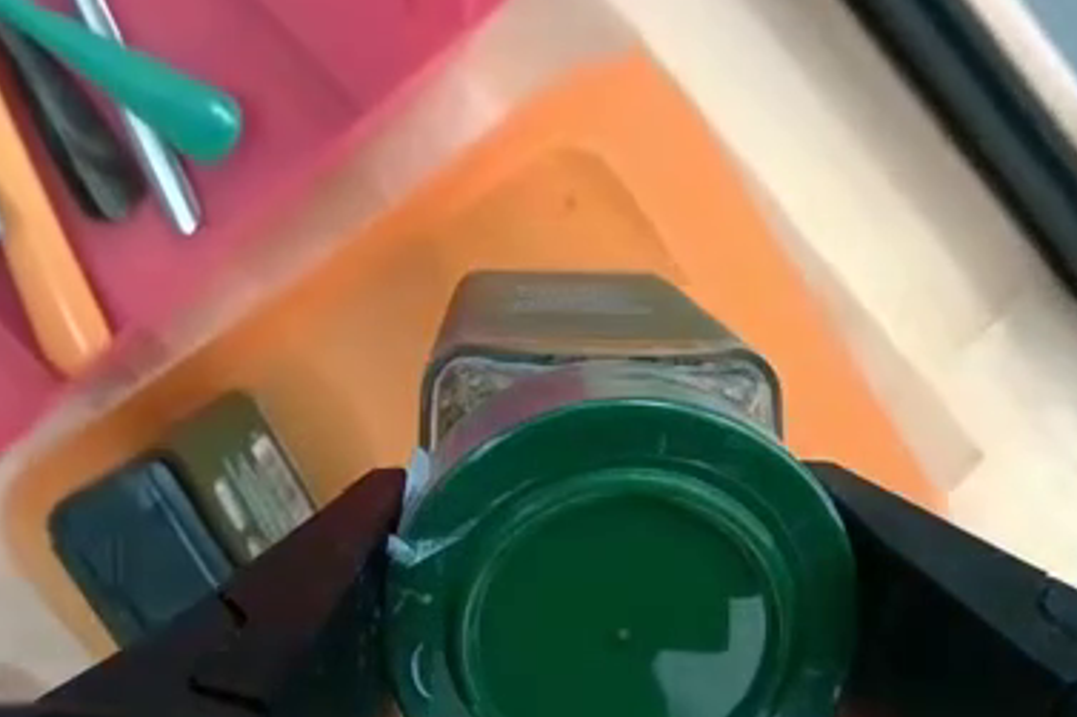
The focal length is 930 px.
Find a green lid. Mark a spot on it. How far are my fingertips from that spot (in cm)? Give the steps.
Where the fingertips would meet: at (623, 518), depth: about 10.9 cm
Green lid: at (624, 604), depth: about 8.5 cm
Ahead = object depth - fingertip depth = 8.5 - 10.9 = -2.4 cm
Right of the fingertips: about -0.2 cm
Down from the fingertips: about 0.4 cm
Distance = sqrt(ahead^2 + right^2 + down^2) = sqrt((-2.4)^2 + (-0.2)^2 + 0.4^2) = 2.4 cm
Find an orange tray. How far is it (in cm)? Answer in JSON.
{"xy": [598, 189], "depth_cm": 27.9}
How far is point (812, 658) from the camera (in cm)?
8.6
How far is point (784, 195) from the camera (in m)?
0.28
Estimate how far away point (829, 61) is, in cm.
28.1
